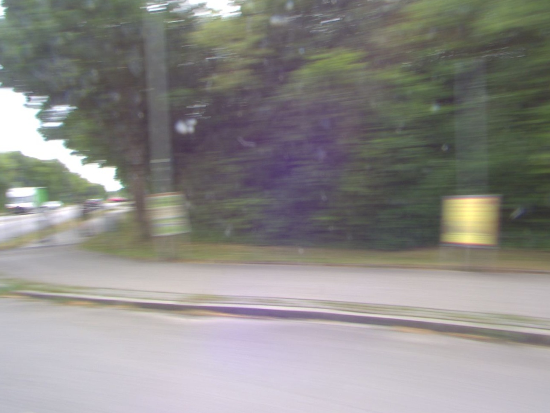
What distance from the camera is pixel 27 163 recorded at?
256 ft

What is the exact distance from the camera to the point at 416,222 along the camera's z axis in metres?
8.72

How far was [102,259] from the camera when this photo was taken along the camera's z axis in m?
10.6

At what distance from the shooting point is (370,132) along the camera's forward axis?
9.24 metres

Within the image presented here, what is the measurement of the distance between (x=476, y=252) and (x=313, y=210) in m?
4.34

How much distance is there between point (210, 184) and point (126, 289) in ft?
19.0

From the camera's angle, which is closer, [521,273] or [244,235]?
[521,273]

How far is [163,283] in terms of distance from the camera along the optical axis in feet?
24.1

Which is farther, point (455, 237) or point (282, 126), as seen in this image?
point (282, 126)

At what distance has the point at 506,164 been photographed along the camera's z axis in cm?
779

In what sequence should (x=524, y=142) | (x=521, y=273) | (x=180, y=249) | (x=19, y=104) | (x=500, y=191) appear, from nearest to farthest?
(x=521, y=273), (x=500, y=191), (x=524, y=142), (x=180, y=249), (x=19, y=104)

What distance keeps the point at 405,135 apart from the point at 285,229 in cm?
360

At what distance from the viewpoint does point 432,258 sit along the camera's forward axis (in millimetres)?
7941

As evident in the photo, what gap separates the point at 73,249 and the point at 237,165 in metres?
5.89

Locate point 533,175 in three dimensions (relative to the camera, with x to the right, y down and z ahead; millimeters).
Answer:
(4786, -543, 7641)

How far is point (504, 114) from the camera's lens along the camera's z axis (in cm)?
880

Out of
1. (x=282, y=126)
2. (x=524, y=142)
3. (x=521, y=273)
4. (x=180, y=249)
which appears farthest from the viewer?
(x=180, y=249)

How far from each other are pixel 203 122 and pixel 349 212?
20.0 ft

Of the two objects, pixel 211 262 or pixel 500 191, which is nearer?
pixel 500 191

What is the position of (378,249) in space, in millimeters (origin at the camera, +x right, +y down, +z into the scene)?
(2273, 916, 9165)

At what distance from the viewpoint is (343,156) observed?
30.4 feet

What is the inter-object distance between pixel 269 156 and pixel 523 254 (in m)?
6.43

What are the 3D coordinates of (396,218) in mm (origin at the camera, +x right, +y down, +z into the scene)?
(2548, 249, 8706)
